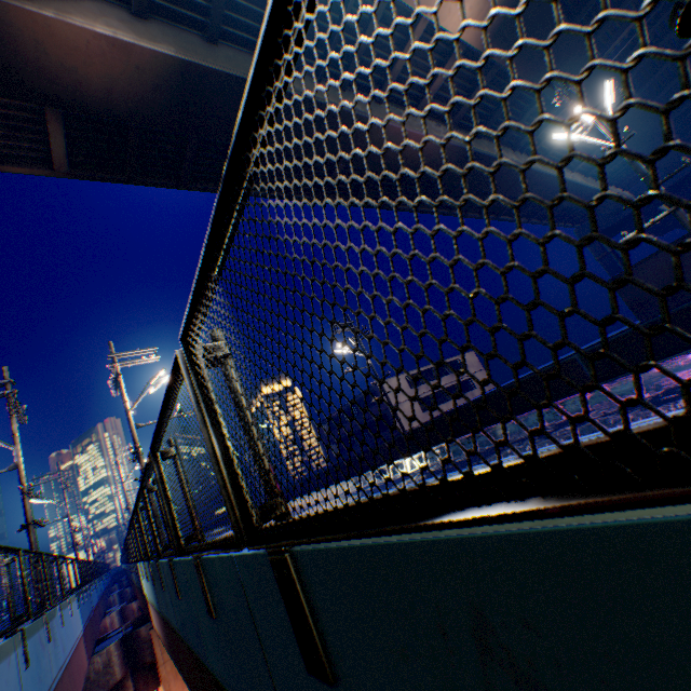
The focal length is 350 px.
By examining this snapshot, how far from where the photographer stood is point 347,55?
12492mm

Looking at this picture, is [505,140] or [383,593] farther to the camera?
[505,140]

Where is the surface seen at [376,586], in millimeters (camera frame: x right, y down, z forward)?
(103, 810, 1159)

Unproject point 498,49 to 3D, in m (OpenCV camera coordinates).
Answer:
(5.76, -11.17, 13.02)

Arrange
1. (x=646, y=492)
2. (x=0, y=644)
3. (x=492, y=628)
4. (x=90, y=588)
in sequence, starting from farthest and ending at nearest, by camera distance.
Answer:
(x=90, y=588) > (x=0, y=644) > (x=492, y=628) > (x=646, y=492)

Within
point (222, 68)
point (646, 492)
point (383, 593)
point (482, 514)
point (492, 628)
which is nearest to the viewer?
point (646, 492)

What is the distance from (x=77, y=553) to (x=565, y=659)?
32.0 metres

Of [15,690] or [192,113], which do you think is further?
[192,113]

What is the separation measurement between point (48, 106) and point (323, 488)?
28.2 meters

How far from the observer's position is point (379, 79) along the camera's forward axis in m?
13.7

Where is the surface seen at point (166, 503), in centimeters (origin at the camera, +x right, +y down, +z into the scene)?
(-188, 166, 364)

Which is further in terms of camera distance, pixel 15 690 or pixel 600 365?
pixel 600 365

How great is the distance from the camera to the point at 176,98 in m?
9.93

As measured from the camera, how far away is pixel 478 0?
1110 cm

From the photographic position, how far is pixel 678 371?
342 inches

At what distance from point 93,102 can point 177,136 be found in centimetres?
368

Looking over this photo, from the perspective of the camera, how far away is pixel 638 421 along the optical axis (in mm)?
6172

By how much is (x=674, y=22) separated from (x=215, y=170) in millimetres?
16360

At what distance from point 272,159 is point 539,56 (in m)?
11.8

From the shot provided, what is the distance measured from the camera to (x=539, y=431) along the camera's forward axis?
0.52 meters

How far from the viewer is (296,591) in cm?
163

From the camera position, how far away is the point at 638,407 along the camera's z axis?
711 cm

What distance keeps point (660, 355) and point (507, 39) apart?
12586 millimetres
